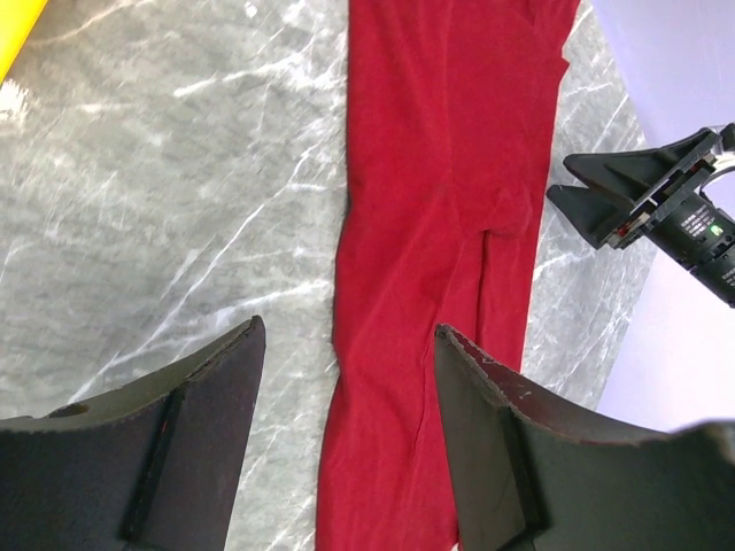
Q1. How far ahead of your fingertips is the red cloth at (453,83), counting only the way the gripper faces?
1. 10.5 inches
2. 19.4 inches
A1. 1.

Q2. Identify whether the red cloth is left or right of the gripper in the image.
1. right
2. left
A2. 1.

